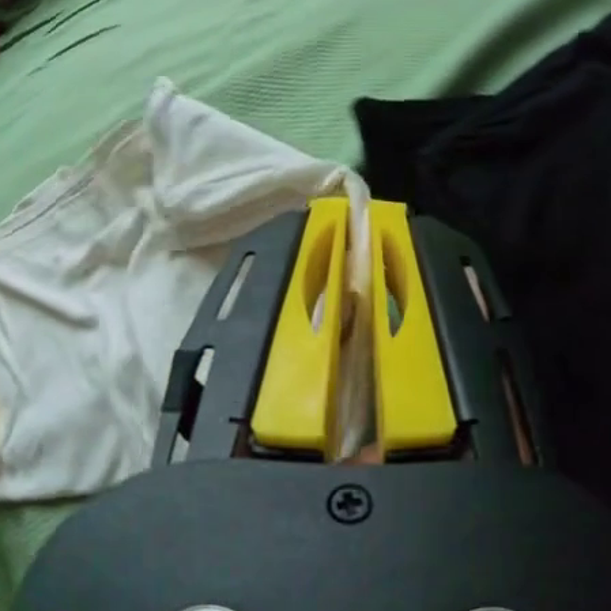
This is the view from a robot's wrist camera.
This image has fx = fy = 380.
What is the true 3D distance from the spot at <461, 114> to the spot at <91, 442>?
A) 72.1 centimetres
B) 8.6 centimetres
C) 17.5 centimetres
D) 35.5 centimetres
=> D) 35.5 centimetres
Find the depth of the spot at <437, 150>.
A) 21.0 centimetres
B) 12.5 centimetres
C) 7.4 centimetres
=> A) 21.0 centimetres
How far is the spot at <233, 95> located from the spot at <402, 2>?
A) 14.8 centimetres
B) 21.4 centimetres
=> B) 21.4 centimetres
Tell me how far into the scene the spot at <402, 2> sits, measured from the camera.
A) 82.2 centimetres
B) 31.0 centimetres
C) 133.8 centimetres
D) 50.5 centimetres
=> B) 31.0 centimetres
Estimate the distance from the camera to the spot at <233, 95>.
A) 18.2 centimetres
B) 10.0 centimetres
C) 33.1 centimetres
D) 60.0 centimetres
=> C) 33.1 centimetres
